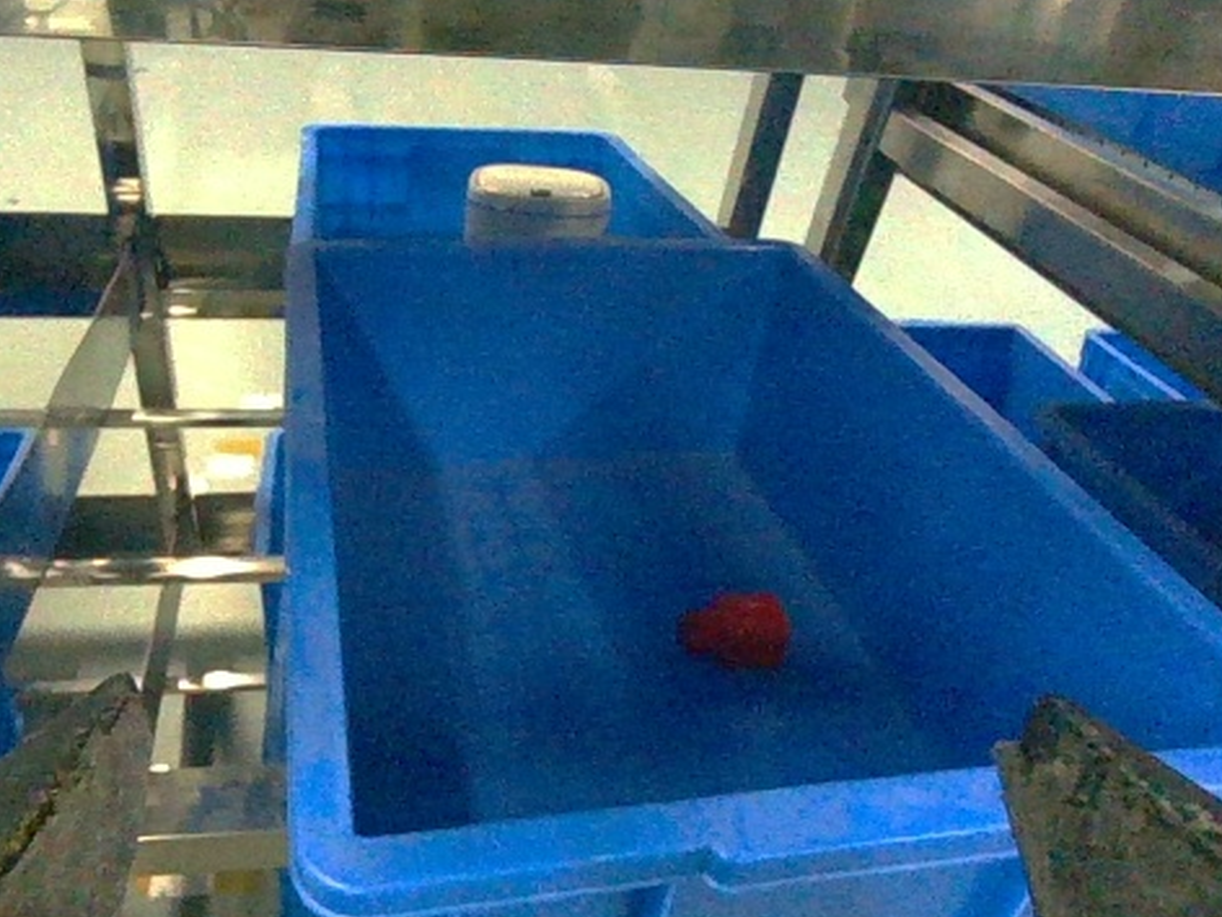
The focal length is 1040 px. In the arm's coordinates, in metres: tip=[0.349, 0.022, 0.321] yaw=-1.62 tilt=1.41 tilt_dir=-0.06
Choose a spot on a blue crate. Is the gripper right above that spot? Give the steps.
Blue crate: pixel (599, 853)
Where the gripper would land: below the image
Gap right in the image ≈ 0.035 m
Gap up in the image ≈ 0.092 m
Image right, in the arm's axes = (cos(yaw), sin(yaw)) = (cos(-1.62), sin(-1.62)) = (-0.049, -0.999)
Image up, in the arm's axes = (-sin(yaw), cos(yaw)) = (0.999, -0.049)
Move = gap right × image right + gap up × image up = 0.035 × (-0.049, -0.999) + 0.092 × (0.999, -0.049) = (0.090, -0.039) m
New position = tip + move = (0.349, 0.022) + (0.090, -0.039) = (0.439, -0.017) m
Length of the move = √(0.090² + (-0.039)²) = 0.098 m
Lined up (within 0.02 m)? 0.098 ≥ 0.02, so no
